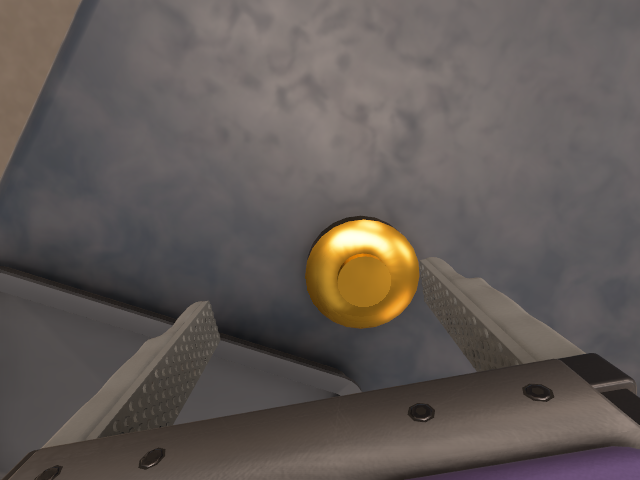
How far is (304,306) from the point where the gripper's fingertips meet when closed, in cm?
12.0

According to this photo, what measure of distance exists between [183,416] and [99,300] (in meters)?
0.14

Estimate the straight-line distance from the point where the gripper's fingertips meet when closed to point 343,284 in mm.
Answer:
79

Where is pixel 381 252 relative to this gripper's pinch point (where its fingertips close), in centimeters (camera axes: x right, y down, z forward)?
(4.8, -2.3, 7.9)

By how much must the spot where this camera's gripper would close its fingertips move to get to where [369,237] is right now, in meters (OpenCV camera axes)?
(0.039, -0.034, 0.076)

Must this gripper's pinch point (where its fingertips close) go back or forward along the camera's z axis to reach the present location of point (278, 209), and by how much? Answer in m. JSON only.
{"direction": "forward", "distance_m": 0.098}

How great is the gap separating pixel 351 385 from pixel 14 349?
0.974 ft

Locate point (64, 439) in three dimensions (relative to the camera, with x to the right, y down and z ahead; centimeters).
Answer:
(-6.8, 5.3, 9.2)

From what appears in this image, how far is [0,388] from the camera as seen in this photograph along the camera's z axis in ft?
1.03

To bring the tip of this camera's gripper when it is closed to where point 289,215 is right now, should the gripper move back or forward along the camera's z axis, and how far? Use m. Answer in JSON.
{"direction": "forward", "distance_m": 0.099}

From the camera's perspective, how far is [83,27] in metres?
0.25

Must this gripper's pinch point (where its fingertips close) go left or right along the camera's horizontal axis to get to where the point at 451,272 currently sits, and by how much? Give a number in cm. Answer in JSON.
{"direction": "right", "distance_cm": 5.9}

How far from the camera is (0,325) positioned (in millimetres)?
300

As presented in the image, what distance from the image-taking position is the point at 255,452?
0.06 m

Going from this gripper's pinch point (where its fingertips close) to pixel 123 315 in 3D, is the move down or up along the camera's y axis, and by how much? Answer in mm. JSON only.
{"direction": "down", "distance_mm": 25}

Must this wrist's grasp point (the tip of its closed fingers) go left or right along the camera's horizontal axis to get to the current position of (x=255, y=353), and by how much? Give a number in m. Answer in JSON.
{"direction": "left", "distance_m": 0.049}

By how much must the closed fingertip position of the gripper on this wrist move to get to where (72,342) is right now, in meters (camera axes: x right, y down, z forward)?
(-0.216, 0.058, 0.121)

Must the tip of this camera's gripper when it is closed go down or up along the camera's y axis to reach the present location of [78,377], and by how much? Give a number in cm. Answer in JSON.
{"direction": "down", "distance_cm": 9.1}

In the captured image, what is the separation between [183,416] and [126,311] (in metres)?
0.12

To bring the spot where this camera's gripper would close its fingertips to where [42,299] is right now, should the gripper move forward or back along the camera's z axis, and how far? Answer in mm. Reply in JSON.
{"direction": "forward", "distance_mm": 79}
